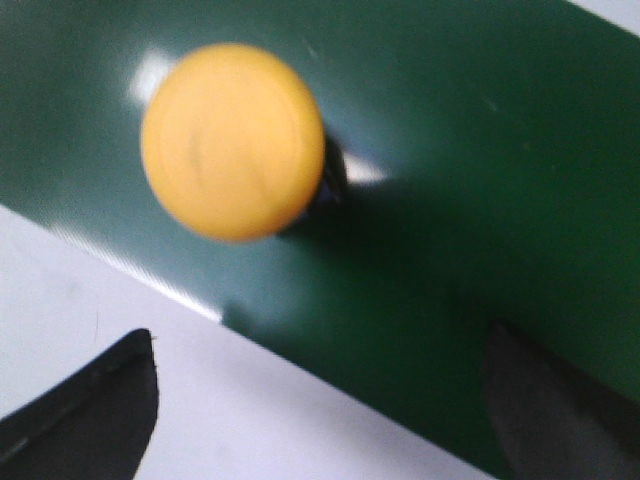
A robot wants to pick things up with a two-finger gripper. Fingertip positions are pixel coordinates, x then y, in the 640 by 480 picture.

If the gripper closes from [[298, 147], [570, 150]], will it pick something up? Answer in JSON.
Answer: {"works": false, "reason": "finger_hits_object"}

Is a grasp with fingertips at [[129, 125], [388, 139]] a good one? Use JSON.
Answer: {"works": true}

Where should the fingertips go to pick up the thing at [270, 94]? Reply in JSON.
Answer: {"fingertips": [[207, 263], [307, 42]]}

